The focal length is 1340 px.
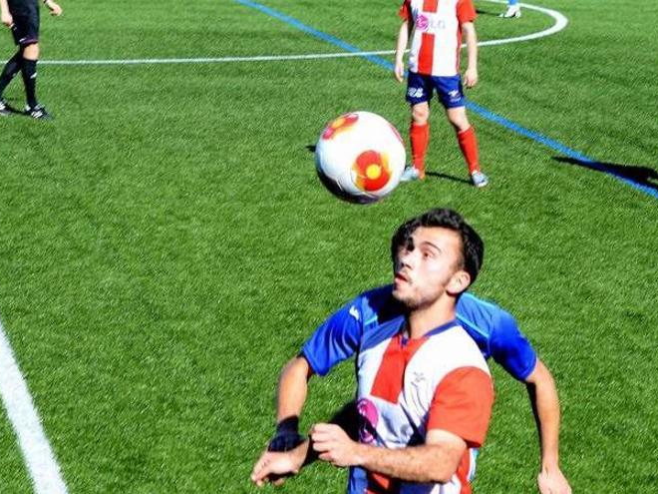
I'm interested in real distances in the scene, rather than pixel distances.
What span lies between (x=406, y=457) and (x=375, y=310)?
0.79 m

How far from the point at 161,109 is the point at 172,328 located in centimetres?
651

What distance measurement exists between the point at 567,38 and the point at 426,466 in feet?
55.4

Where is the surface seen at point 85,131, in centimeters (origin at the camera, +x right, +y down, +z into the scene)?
(-249, -118, 1369)

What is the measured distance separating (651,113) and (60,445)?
1020cm

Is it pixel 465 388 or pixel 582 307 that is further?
pixel 582 307

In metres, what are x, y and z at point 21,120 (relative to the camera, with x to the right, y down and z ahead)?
(-3.23, -1.33, 14.09)

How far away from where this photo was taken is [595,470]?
6982mm

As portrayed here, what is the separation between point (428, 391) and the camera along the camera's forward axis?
4.52 meters

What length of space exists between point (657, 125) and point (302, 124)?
3.96m

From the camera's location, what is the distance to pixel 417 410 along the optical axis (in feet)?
15.0

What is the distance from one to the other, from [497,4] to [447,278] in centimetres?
2018

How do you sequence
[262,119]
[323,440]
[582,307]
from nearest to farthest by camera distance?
[323,440] < [582,307] < [262,119]

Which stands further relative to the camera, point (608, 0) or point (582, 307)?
point (608, 0)

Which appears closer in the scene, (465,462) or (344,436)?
(344,436)

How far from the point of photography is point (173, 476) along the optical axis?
6.75 m

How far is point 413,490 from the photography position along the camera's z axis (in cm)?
466

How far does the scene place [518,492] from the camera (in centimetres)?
672

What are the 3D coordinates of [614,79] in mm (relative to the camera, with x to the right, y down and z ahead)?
(3675, -2155, 17284)

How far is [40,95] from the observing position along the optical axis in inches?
605

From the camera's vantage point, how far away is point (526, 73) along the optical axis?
1753cm

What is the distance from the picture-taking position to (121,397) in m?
7.65

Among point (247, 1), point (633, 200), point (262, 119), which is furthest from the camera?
point (247, 1)
